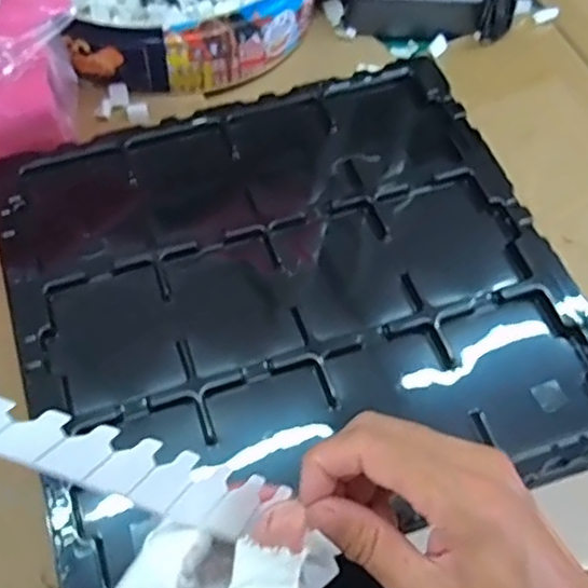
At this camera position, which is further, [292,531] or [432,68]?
[432,68]

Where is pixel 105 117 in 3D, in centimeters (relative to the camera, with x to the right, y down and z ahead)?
(-17.2, -16.1, 60.4)

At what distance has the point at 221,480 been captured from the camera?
10.72 inches

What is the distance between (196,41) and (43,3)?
0.138m

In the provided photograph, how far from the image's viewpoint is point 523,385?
45.9cm

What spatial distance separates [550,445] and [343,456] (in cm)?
19.5

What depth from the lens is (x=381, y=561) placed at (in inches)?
11.60

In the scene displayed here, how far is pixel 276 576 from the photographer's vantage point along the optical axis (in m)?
0.266

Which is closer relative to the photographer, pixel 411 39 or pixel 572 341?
pixel 572 341

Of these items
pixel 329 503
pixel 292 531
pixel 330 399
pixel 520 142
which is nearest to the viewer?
pixel 292 531

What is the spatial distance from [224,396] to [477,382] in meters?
0.163

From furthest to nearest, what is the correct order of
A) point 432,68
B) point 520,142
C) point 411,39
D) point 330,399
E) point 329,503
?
1. point 411,39
2. point 520,142
3. point 432,68
4. point 330,399
5. point 329,503

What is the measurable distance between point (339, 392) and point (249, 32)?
0.339 meters

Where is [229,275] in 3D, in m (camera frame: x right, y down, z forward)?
(-0.046, -0.013, 0.479)

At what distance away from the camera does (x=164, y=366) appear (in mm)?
446

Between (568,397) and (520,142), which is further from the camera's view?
(520,142)

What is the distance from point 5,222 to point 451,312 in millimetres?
322

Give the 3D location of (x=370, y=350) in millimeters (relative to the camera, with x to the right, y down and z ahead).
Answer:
(51, 37, 464)

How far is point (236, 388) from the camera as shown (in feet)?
1.458

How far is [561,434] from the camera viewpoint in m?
0.437

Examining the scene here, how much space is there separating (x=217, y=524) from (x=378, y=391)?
195 mm

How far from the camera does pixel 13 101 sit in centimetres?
53.3

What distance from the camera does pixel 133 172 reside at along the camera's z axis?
0.508 meters
